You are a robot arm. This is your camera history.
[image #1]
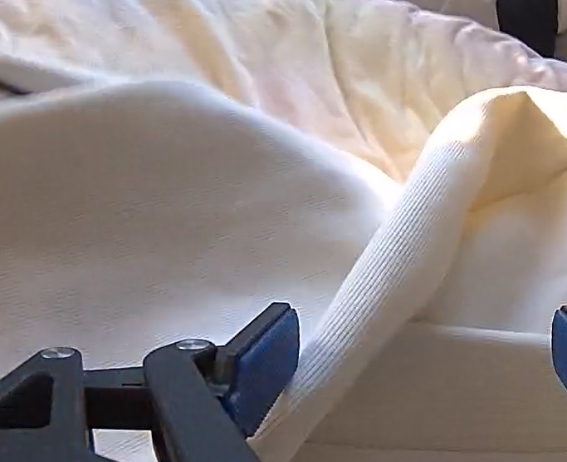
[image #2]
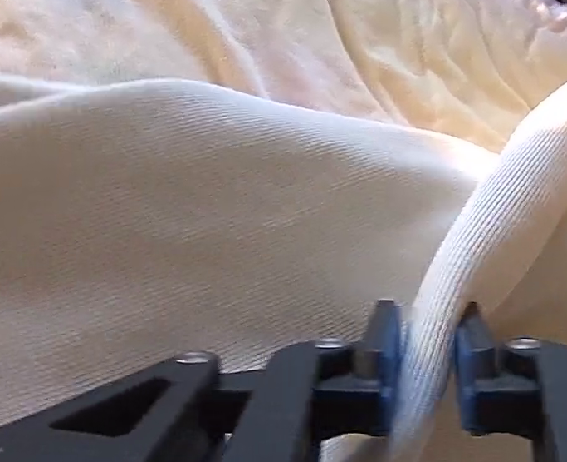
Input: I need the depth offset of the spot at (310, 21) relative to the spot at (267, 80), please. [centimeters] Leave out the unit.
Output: 4.9
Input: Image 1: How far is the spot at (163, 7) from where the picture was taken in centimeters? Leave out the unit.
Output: 39.5
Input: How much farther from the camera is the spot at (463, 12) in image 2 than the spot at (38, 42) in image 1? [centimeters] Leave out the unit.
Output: 9.2
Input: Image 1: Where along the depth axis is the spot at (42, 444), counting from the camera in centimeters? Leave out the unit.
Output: 7.3
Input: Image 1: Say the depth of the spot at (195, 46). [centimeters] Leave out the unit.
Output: 38.0
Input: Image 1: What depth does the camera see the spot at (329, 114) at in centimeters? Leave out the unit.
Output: 38.9
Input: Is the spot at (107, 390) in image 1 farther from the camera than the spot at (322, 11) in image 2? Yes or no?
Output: No.
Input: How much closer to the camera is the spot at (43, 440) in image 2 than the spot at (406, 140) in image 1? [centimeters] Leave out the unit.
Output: 32.6
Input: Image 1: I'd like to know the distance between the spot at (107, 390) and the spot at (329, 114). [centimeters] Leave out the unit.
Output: 31.5
